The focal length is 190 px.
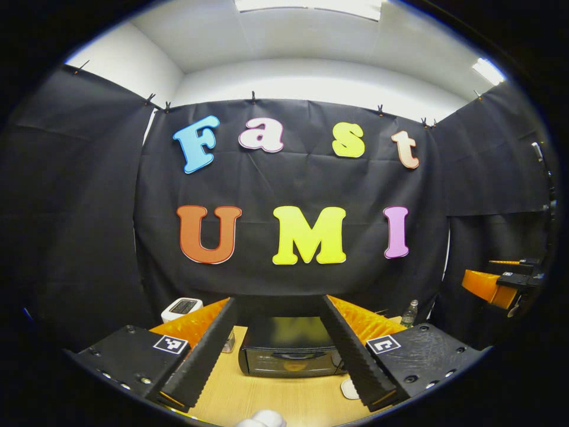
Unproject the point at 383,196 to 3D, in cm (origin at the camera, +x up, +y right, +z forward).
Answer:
(10.1, 49.3, 84.5)

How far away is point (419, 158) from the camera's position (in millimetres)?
881

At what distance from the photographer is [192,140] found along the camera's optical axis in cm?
83.0

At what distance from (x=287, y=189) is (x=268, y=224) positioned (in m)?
0.198

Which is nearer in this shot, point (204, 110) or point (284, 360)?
point (284, 360)

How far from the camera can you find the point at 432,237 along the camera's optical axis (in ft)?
2.646

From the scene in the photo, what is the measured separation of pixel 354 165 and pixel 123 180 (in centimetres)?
110.4

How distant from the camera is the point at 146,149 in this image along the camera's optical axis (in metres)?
0.742

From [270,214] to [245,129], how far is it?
52.1 centimetres

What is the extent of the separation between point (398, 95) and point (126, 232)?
199.2 centimetres

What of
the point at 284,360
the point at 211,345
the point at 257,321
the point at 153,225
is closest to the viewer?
the point at 211,345

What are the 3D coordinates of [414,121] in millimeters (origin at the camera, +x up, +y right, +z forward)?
(708, 881, 905)

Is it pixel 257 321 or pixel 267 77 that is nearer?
pixel 257 321

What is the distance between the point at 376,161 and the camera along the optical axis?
0.873 m

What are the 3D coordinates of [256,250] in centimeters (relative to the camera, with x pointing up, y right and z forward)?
(-17.9, -11.7, 78.4)

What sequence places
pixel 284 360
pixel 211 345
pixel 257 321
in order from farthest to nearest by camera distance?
pixel 257 321 → pixel 284 360 → pixel 211 345

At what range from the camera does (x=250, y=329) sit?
0.450 meters

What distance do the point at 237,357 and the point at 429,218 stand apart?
1.165 meters

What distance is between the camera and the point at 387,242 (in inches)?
31.65

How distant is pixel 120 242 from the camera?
59.0cm

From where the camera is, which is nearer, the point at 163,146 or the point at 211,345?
the point at 211,345

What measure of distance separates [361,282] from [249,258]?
1.752 feet

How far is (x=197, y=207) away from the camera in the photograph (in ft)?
2.597
